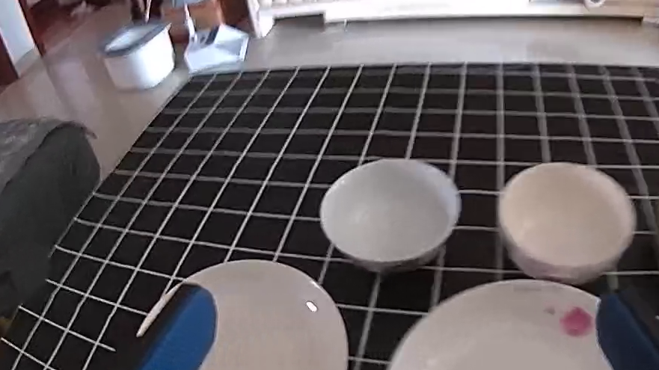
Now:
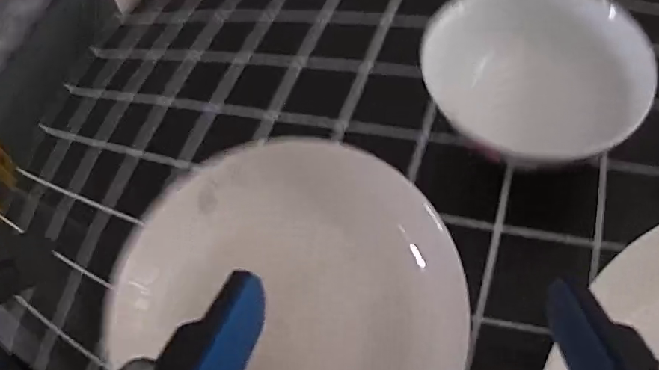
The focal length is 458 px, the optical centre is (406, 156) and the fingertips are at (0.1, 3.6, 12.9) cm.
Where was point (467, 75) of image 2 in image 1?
[349, 221]
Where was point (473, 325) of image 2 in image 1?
[353, 362]
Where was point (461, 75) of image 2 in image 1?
[345, 221]
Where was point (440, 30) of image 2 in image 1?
[332, 196]
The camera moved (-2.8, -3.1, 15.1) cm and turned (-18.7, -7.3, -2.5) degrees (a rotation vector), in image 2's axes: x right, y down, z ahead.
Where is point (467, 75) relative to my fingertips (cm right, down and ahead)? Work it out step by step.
In image 1: (349, 221)
Lens distortion: small
Corrected for the turn = (349, 221) rotated by (18.7, 7.3, 2.5) degrees = (408, 69)
Shift in x = 408 − 467 = -59 px
Pixels from centre = 408 − 406 = 2 px
Depth = (focal length × move right − pixels from centre × move ahead) ÷ shift = (458 × (-2.8) − 2 × 15.1) ÷ (-59) = (-1282.4 − 30.2) ÷ (-59) = -1312.6 ÷ (-59) = 22.2 cm
Right of the camera = (x − centre x) × depth ÷ focal length = (467 − 406) × 22.2 ÷ 458 = 3.0 cm
Down from the camera = (y − centre y) × depth ÷ focal length = (75 − 156) × 22.2 ÷ 458 = -3.9 cm
Offset = (right, down, depth) − fingertips = (3.0, -3.9, 22.2) − (0.1, 3.6, 12.9) = (2.9, -7.5, 9.3) cm
Between the fingers? no
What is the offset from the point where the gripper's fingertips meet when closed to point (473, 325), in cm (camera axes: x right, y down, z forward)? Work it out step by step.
In image 1: (353, 362)
Lens distortion: too large to triangulate
Depth by eye ≈ 19.0 cm
Right of the camera ≈ 2.9 cm
Down from the camera ≈ 7.4 cm
Offset = (right, down, depth) − fingertips = (2.9, 7.4, 19.0) − (0.1, 3.6, 12.9) = (2.8, 3.8, 6.1) cm
Between the fingers? no
